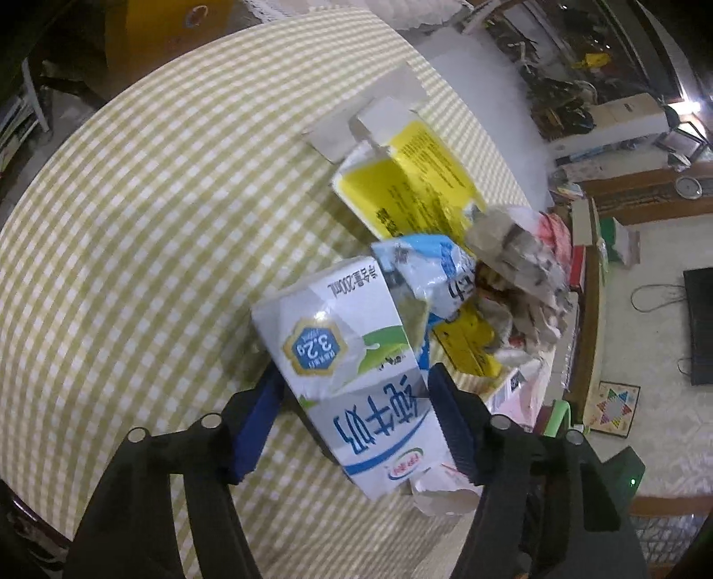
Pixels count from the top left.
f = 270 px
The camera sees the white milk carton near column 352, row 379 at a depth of 9.9 cm.
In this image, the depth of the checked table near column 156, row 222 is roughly 9.0 cm.
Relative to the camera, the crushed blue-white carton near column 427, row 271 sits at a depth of 11.8 cm.
